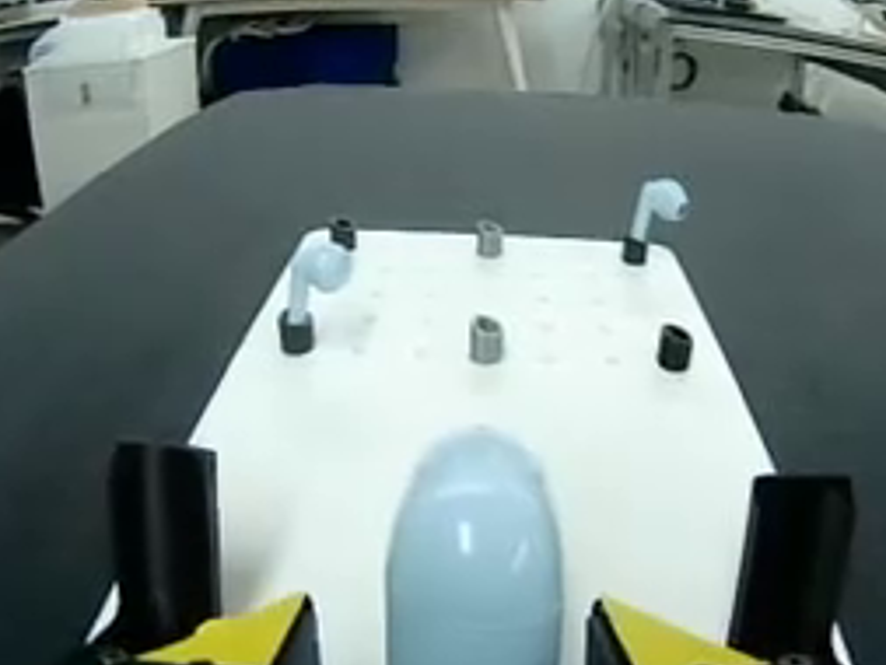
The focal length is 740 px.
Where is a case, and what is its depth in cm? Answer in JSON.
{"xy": [478, 617], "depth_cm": 8.3}
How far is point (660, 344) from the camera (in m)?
0.231
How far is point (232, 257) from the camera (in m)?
0.319
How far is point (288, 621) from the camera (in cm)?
9.8
